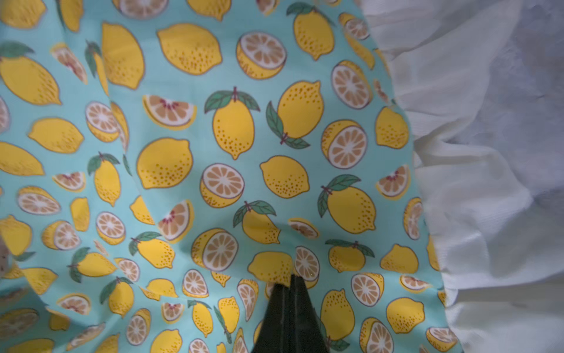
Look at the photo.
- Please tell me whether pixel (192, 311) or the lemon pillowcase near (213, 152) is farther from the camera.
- Pixel (192, 311) is farther.
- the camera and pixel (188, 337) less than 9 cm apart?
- no
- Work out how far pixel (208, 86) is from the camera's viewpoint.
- Roughly 7.8 cm.
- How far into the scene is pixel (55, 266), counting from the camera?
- 13.8 cm.
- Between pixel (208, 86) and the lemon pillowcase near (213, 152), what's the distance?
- approx 2.6 cm
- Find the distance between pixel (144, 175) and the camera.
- Close to 8.3 cm.
